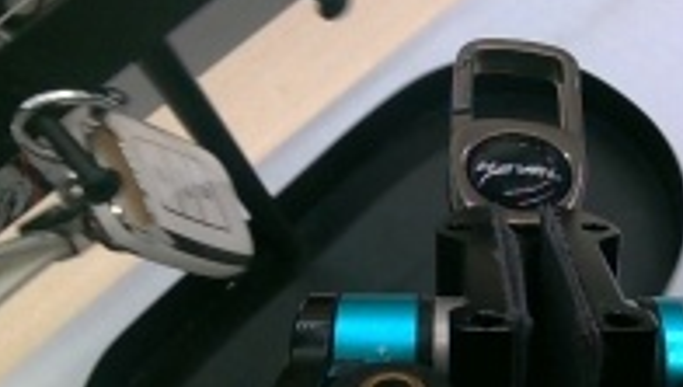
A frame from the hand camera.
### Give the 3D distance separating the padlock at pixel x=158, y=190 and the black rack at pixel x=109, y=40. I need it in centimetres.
Estimated: 3.8 cm.

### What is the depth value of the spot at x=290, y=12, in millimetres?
That's 456 mm.

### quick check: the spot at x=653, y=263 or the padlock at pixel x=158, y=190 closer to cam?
Looks like the padlock at pixel x=158, y=190.

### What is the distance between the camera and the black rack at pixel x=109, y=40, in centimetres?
Close to 19.3 cm.

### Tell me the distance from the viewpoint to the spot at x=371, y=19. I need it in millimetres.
That's 433 mm.

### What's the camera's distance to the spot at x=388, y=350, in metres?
Roughly 0.084 m.

